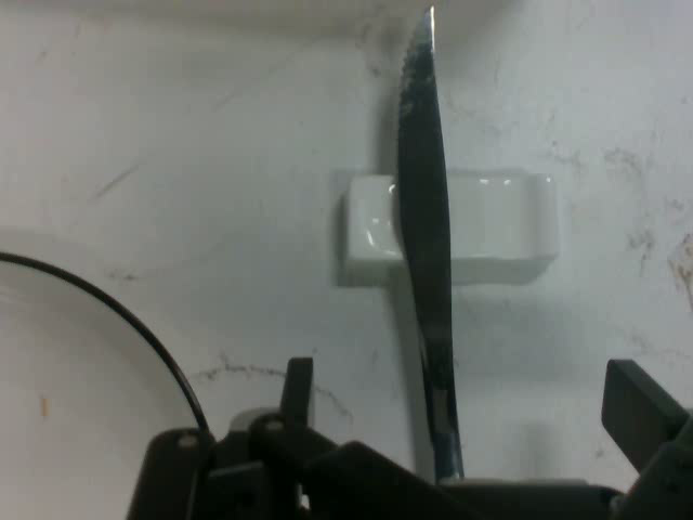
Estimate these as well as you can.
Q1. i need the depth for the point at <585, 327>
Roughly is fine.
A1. The depth is 23 centimetres.

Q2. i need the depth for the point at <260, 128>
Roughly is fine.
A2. The depth is 25 centimetres.

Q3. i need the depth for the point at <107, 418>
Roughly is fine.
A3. The depth is 22 centimetres.

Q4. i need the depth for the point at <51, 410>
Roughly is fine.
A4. The depth is 22 centimetres.

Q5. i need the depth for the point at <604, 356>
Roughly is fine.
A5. The depth is 23 centimetres.

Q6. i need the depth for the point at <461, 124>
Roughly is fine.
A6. The depth is 25 centimetres.

